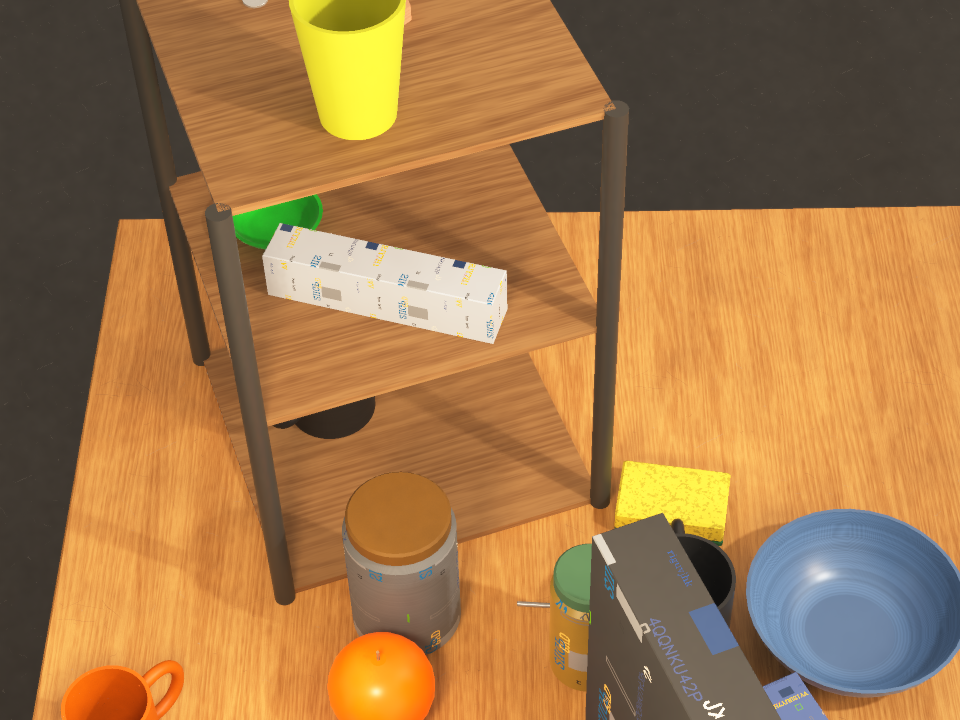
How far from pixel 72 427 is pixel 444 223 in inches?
44.15

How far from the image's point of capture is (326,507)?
1654 millimetres

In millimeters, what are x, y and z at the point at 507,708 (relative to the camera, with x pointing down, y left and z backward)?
(276, -22, -1528)

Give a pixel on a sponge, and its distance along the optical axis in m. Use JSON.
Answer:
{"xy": [674, 497], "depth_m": 1.627}

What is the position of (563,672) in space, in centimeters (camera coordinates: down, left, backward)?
(24.7, -6.6, -152.2)

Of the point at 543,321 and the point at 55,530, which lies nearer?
the point at 543,321

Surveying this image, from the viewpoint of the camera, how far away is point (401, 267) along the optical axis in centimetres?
147.1

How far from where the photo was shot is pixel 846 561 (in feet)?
5.230

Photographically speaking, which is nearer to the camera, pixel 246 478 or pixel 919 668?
pixel 919 668

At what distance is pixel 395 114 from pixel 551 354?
50.0cm

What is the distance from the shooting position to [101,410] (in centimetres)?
173.9

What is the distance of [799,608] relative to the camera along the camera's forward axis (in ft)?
5.174

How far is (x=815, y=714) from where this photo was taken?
1.434m

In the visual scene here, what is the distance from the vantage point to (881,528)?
1.583 m

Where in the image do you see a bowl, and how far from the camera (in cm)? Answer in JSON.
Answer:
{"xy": [855, 602], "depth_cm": 158.1}

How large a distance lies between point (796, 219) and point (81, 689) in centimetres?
83.4

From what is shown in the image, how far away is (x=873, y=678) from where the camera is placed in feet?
5.025

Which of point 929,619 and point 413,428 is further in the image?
point 413,428

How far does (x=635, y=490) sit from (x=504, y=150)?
12.11 inches
